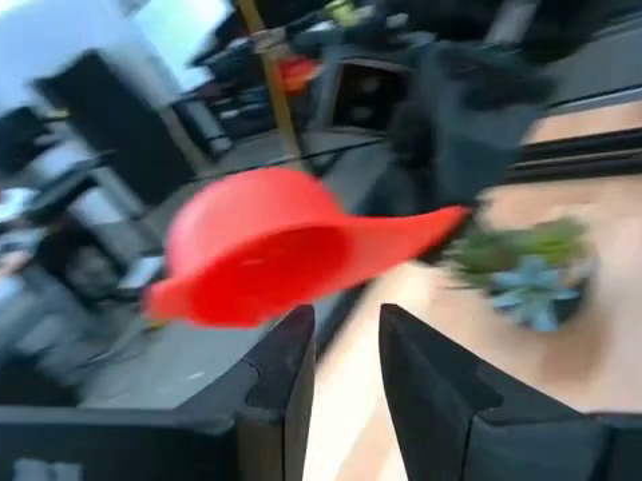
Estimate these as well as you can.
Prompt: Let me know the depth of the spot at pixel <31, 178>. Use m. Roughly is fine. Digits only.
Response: 3.0

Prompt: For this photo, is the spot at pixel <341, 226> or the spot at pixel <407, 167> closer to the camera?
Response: spot at pixel <341, 226>

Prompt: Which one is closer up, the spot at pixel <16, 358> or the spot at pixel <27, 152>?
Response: spot at pixel <16, 358>

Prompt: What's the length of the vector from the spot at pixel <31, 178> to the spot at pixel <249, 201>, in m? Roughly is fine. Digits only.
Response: 3.5

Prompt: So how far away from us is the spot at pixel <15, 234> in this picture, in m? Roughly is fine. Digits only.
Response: 2.8

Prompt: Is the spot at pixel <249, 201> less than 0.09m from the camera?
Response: nope

